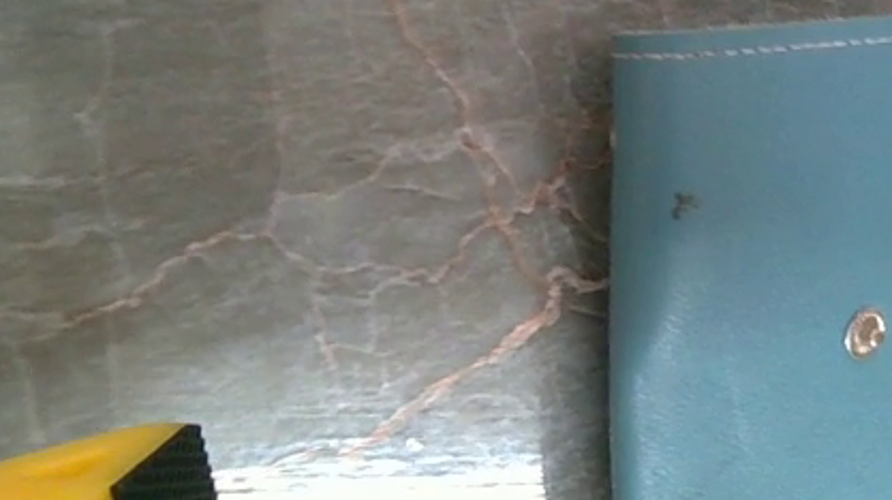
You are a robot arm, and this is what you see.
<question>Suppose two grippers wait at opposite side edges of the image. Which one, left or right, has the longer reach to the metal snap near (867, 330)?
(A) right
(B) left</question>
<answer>(B)</answer>
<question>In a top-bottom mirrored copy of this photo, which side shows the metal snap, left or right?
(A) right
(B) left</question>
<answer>(A)</answer>
